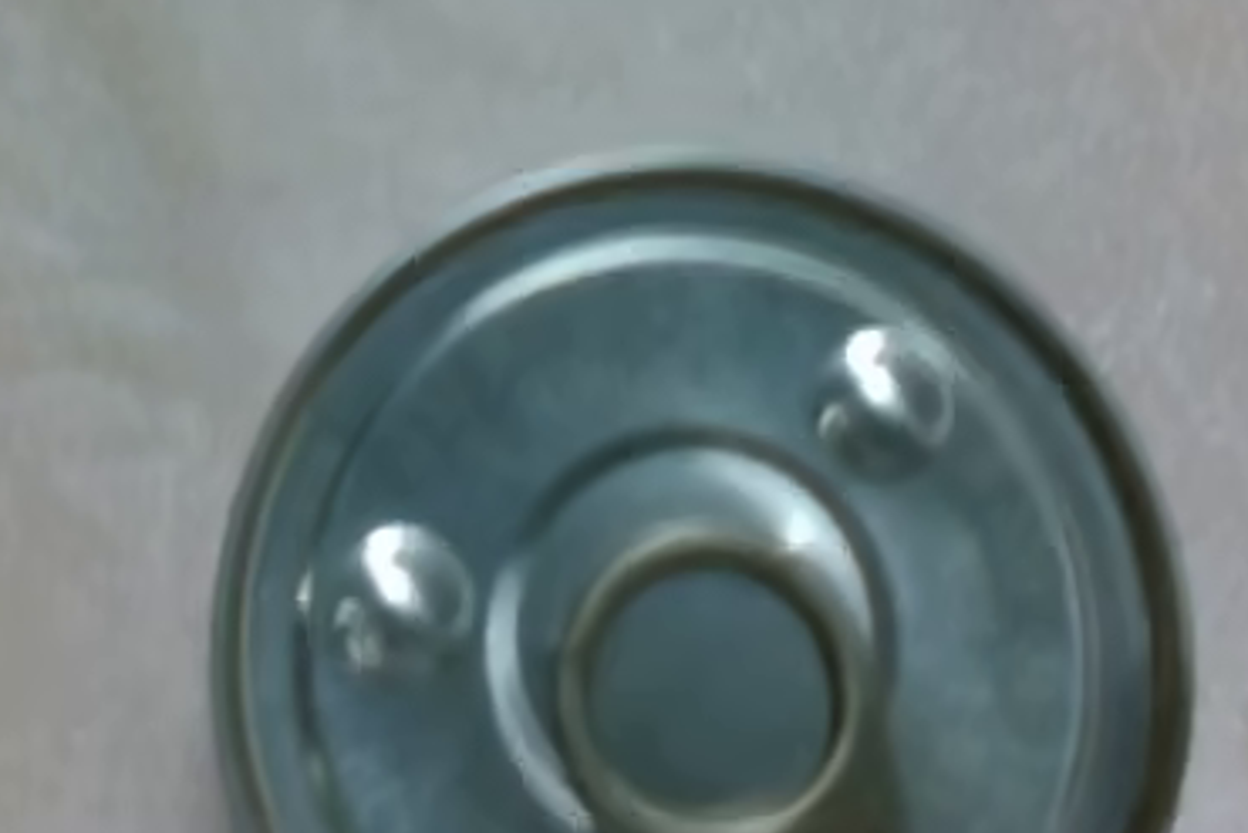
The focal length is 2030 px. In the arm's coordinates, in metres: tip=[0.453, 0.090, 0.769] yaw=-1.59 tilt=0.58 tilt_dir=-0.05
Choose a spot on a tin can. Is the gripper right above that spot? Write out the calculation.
Tin can: at (703, 558)
Spot straight below the gripper: (473, 634)
Error right in the image ≈ 0.016 m
Error up in the image ≈ 0.004 m
Image right, in the arm's axes = (cos(yaw), sin(yaw)) = (cos(-1.59), sin(-1.59)) = (-0.019, -1.000)
Image up, in the arm's axes = (-sin(yaw), cos(yaw)) = (1.000, -0.019)
Move = error right · image right + error up · image up = 0.016 · (-0.019, -1.000) + 0.004 · (1.000, -0.019) = (0.004, -0.016) m
Goal = tip + move = (0.453, 0.090) + (0.004, -0.016) = (0.457, 0.074) m
Distance to move = √(0.004² + (-0.016)²) = 0.016 m
Lined up (within 0.02 m)? 0.016 < 0.02, so yes
